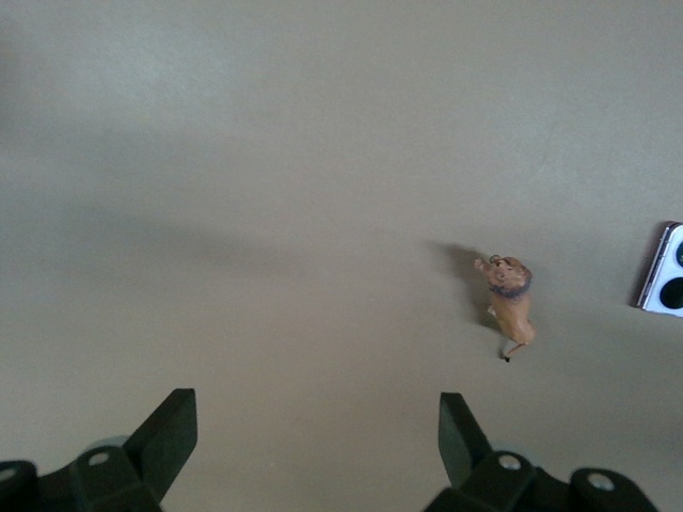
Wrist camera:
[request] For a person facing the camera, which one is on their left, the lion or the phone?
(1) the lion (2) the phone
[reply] (2) the phone
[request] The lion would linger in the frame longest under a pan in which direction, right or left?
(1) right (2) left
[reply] (1) right
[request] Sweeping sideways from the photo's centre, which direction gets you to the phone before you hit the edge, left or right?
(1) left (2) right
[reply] (2) right
